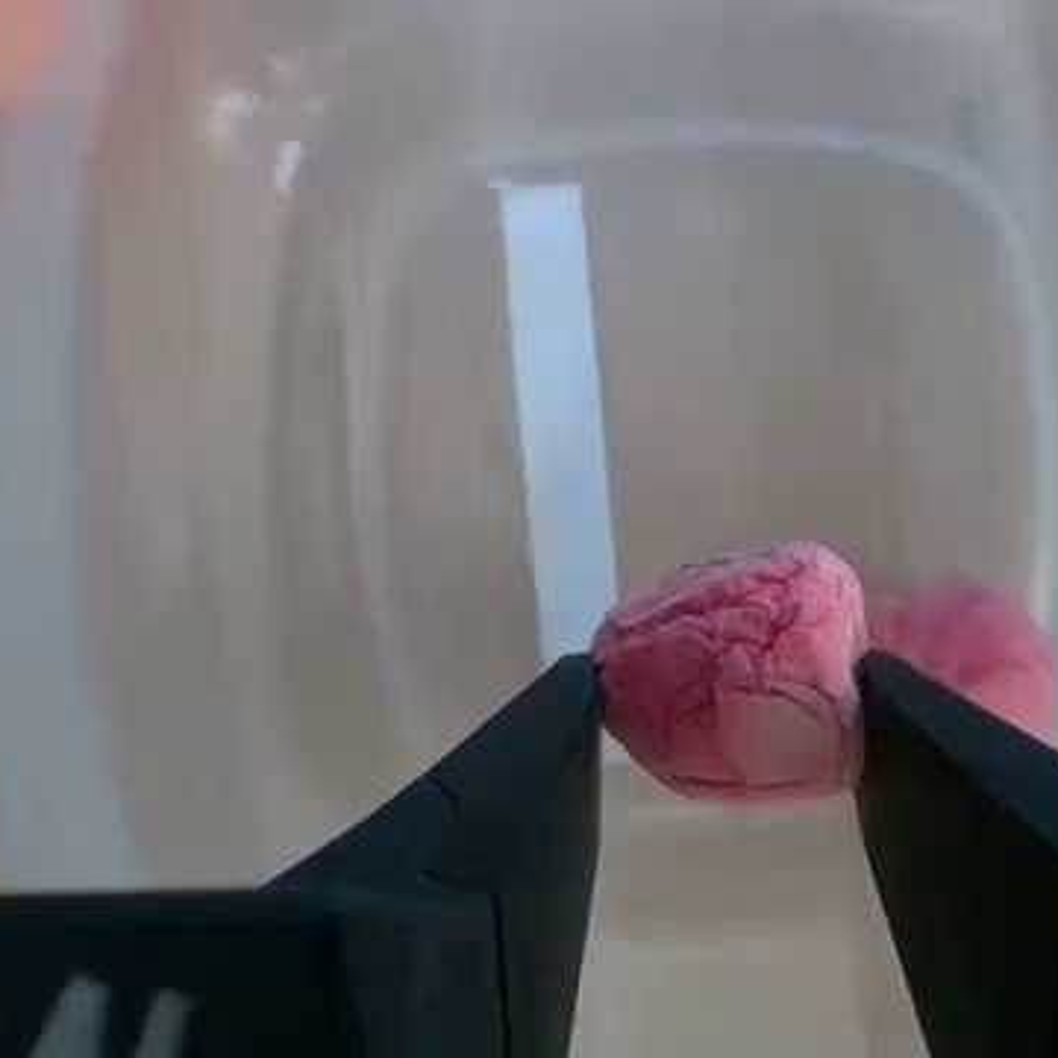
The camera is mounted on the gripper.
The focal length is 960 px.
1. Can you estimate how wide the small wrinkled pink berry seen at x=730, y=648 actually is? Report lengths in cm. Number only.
2.6
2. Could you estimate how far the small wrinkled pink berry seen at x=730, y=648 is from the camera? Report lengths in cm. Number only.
9.8
